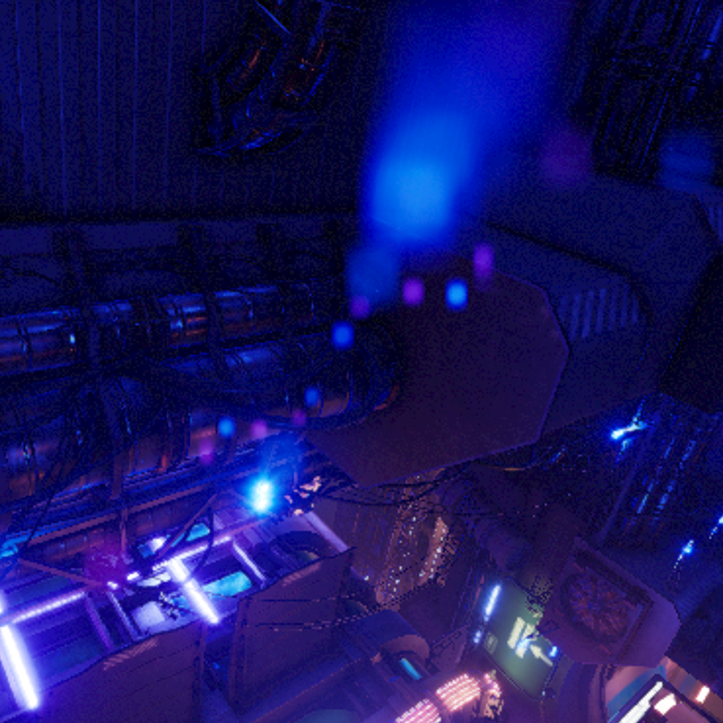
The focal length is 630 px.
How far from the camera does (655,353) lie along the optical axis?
41.5 ft

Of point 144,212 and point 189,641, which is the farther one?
point 189,641

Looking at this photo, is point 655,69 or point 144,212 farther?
point 655,69

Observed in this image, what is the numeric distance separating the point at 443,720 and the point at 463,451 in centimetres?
1104

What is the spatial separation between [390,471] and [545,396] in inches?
169

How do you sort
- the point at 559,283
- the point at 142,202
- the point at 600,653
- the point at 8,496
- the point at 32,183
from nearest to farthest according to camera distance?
the point at 8,496, the point at 32,183, the point at 142,202, the point at 559,283, the point at 600,653

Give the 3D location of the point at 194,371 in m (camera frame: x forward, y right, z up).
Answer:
(10.07, -2.74, -0.16)

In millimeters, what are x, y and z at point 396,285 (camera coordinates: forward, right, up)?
(12461, 653, 1500)

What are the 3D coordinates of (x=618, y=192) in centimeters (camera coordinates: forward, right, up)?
(1315, 517, 342)

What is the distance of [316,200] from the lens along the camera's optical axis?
12162 millimetres

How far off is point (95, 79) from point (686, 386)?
478 inches

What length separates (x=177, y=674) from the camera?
622 inches

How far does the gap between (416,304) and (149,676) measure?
11260 millimetres

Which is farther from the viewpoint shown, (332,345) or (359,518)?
(359,518)

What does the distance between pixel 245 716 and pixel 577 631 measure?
23228 millimetres

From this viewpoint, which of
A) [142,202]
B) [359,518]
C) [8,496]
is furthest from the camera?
[359,518]

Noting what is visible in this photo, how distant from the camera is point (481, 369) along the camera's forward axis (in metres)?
11.3

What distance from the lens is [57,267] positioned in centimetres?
907

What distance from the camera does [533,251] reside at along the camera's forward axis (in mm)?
12485

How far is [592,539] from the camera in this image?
114ft

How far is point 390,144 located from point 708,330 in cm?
726

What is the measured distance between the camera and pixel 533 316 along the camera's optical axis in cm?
1032

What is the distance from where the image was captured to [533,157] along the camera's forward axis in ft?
48.0
